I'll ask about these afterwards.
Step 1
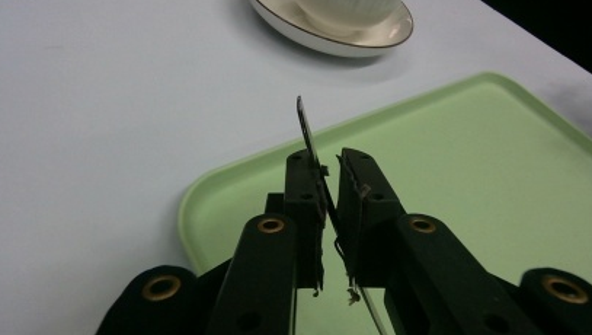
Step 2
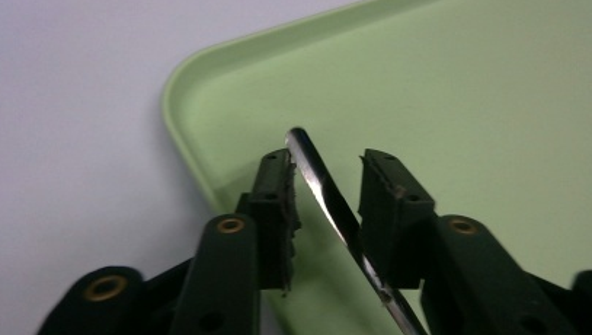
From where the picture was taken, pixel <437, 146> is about 15.0 centimeters away.
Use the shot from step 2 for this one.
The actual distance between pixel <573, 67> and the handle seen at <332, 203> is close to 21.0 centimeters.
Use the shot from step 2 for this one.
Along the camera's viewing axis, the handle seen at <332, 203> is 9.3 centimeters out.
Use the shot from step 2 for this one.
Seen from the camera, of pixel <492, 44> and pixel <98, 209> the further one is pixel <492, 44>.
